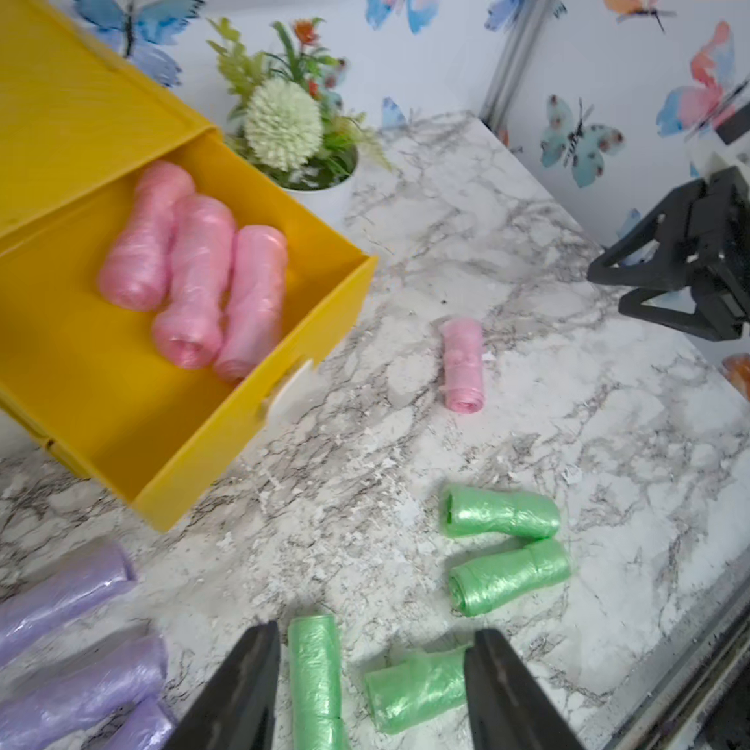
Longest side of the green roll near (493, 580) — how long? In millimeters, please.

111 millimeters

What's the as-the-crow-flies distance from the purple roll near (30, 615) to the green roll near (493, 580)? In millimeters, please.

345 millimeters

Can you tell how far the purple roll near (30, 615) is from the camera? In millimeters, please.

301 millimeters

